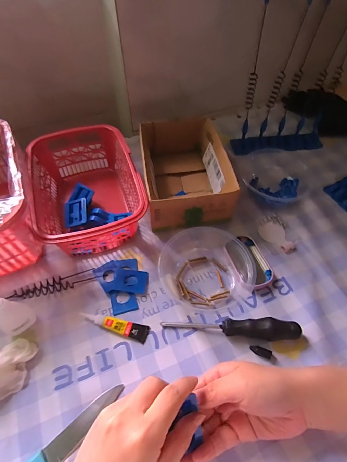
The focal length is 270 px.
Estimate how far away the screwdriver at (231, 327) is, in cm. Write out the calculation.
Edge pixels: (161, 323), (295, 340)
Actual size across the line of sight ≈ 15.9 cm
Apparent size = sqrt((295 - 161)^2 + (340 - 323)^2) = 135 px
Depth = focal length * actual size / apparent size = 270 * 15.9 / 135 = 31.8 cm
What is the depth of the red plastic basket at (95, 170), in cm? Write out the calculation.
Edge pixels: (86, 126), (86, 254)
Actual size across the line of sight ≈ 19.6 cm
Apparent size = 254 - 126 = 128 px
Depth = focal length * actual size / apparent size = 270 * 19.6 / 128 = 41.3 cm
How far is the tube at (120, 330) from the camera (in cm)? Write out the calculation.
Edge pixels: (81, 312), (147, 337)
Actual size across the line of sight ≈ 8.5 cm
Apparent size = sqrt((147 - 81)^2 + (337 - 312)^2) = 71 px
Depth = focal length * actual size / apparent size = 270 * 8.5 / 71 = 32.3 cm
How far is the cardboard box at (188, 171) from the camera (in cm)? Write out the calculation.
Edge pixels: (187, 117), (203, 223)
Actual size across the line of sight ≈ 17.3 cm
Apparent size = sqrt((203 - 187)^2 + (223 - 117)^2) = 107 px
Depth = focal length * actual size / apparent size = 270 * 17.3 / 107 = 43.7 cm
